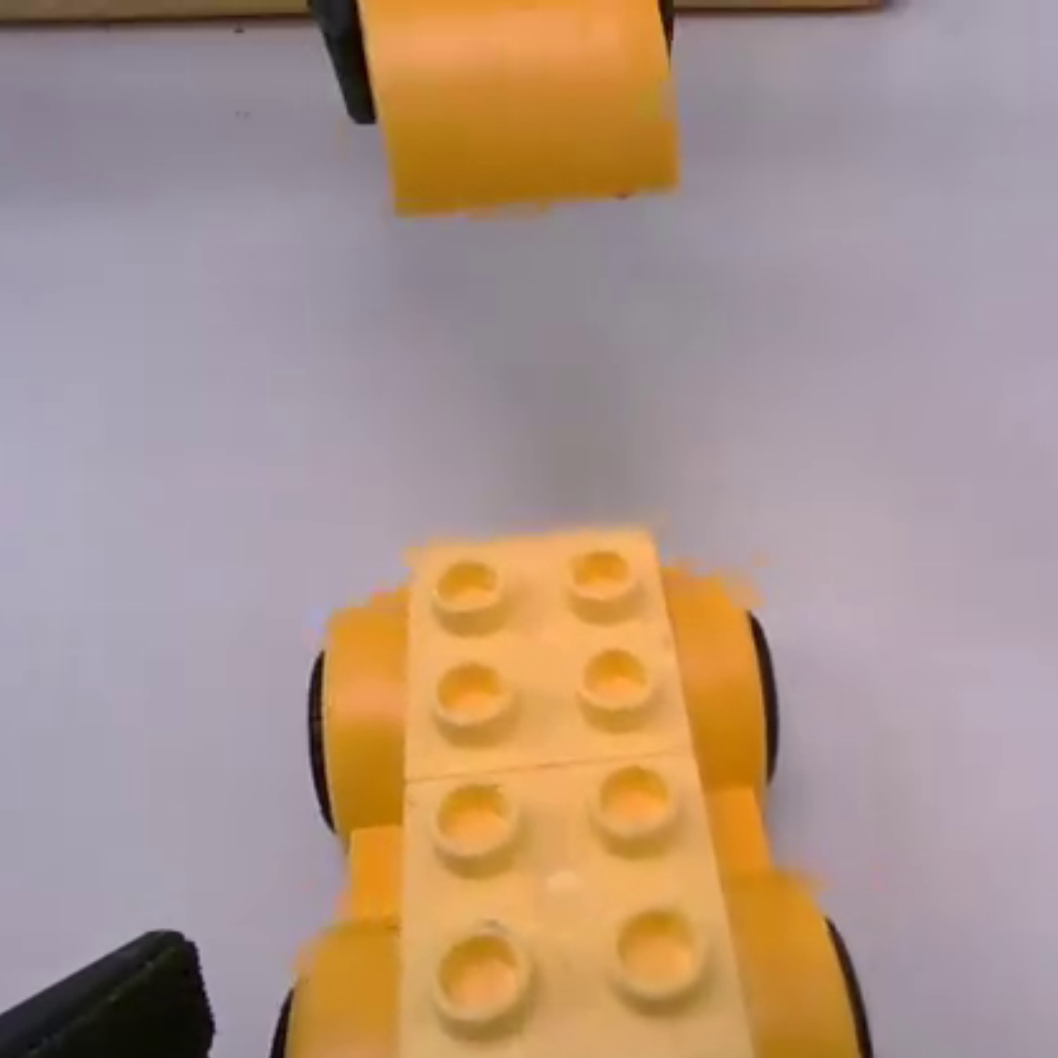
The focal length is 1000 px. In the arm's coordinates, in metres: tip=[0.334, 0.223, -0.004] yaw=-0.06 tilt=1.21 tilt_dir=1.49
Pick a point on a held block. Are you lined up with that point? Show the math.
Held block: pixel (525, 105)
Spot straight below the gripper: (681, 983)
Gap right in the picture ≈ -0.020 m
Gap up in the picture ≈ 0.078 m
Picture right, in the arm's axes = (cos(yaw), sin(yaw)) = (cos(-0.06), sin(-0.06)) = (0.998, -0.060)
Picture up, in the arm's axes = (-sin(yaw), cos(yaw)) = (0.060, 0.998)
Move = gap right · picture right + gap up · picture up = -0.020 · (0.998, -0.060) + 0.078 · (0.060, 0.998) = (-0.015, 0.079) m
New position = tip + move = (0.334, 0.223) + (-0.015, 0.079) = (0.319, 0.302) m
Length of the move = √((-0.015)² + 0.079²) = 0.080 m
Lined up (within 0.02 m)? 0.080 ≥ 0.02, so no
